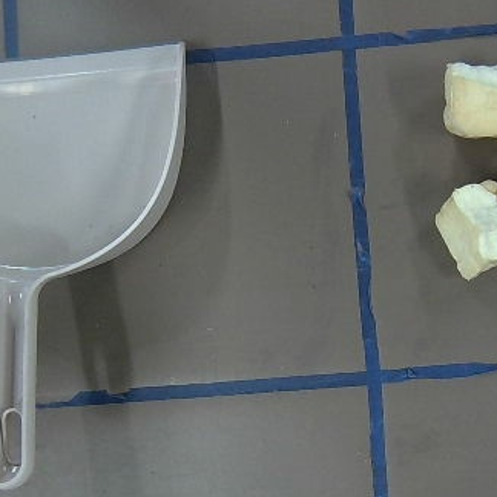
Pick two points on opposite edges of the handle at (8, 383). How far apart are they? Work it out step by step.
Physical span ≈ 13.0 cm
Edge pixels: (6, 488), (10, 283)
Apparent span = √((10 - 6)² + (488 - 283)²) = 205 px
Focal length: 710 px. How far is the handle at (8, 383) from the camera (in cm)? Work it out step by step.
Depth = focal length · physical span / apparent span = 710 · 13.0 / 205 = 45.0 cm
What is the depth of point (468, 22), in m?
0.504
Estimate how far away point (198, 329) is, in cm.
50.7
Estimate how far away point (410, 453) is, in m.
0.502
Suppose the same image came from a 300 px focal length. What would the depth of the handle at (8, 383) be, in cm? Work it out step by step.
Depth = focal length · physical span / apparent span = 300 · 13.0 / 205 = 19.0 cm
